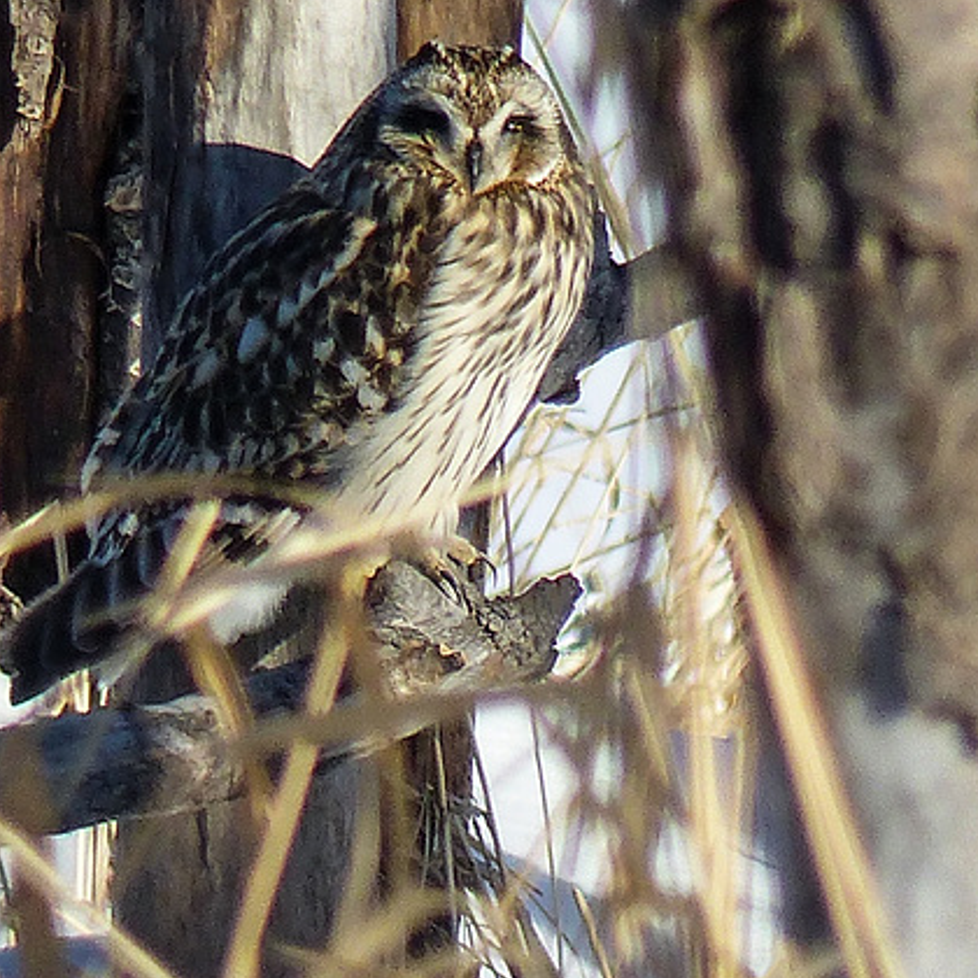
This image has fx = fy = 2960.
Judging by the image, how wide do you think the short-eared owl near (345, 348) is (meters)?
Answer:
0.148 m
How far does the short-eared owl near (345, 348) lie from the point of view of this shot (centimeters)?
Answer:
130.9 cm
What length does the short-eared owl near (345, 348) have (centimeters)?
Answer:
35.0 cm
